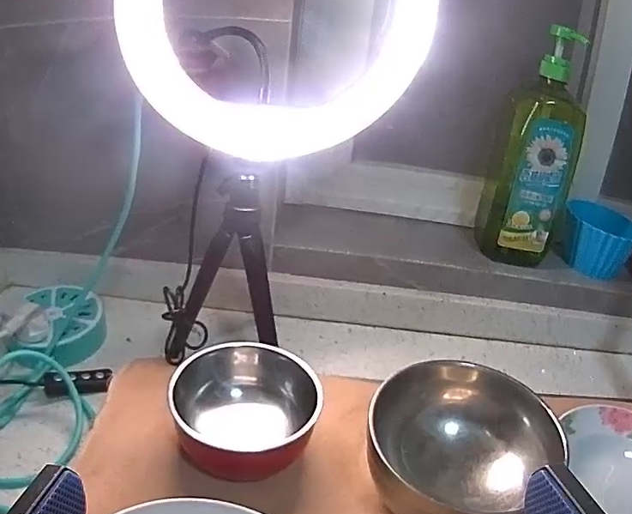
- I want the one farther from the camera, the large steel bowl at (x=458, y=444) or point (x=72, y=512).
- The large steel bowl at (x=458, y=444)
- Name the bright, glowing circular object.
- A ring light
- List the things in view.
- In view are a lit ring light on a black tripod, a green pump bottle, a blue cup, two metal bowls, white dishes, a tan mat, a round teal object and some cables.
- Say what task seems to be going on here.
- Handling or arranging dishes
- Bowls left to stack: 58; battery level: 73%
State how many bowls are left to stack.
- There are 58 bowls left to stack.
